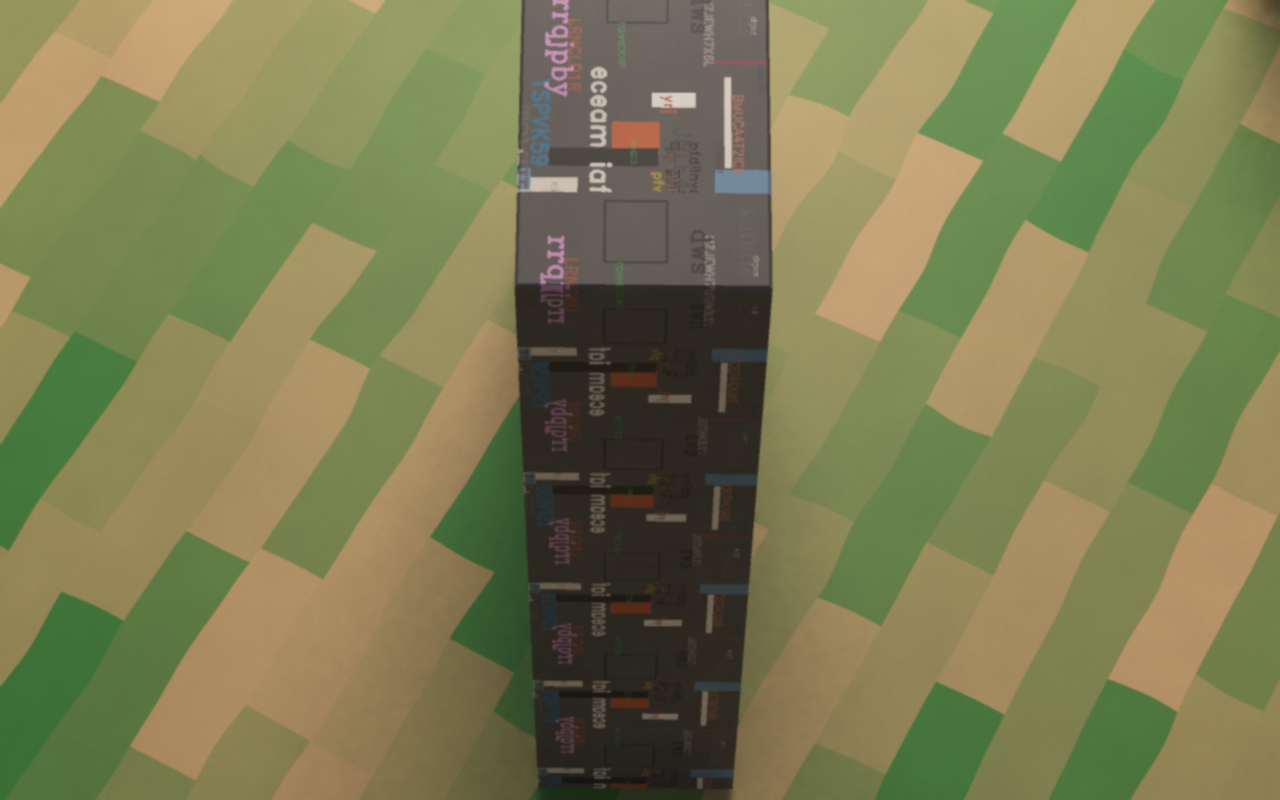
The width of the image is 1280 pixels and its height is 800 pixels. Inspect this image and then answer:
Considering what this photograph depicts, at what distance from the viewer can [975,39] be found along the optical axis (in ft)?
3.78

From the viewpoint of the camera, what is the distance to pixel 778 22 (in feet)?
3.79

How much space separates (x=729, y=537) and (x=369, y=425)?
22.7 cm

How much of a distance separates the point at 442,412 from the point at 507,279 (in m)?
0.05

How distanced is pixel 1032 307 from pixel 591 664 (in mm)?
225

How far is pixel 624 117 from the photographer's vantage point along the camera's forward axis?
2.616 ft

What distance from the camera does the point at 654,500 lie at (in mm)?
869

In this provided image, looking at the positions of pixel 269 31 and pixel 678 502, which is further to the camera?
pixel 269 31

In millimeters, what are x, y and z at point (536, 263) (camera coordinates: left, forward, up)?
(22, 780, 29)

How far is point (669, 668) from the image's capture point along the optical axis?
95.7 centimetres

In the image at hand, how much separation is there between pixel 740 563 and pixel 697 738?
11.3cm

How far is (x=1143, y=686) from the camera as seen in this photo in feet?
3.44

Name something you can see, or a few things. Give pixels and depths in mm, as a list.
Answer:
- box (641, 377): 813 mm

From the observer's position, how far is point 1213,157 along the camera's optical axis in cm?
113.3

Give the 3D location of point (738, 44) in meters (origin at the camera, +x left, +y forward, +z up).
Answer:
(-0.022, 0.807, 0.079)

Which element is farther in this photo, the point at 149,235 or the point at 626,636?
the point at 149,235

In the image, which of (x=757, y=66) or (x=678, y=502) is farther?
(x=678, y=502)

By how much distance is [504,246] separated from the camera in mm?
1116
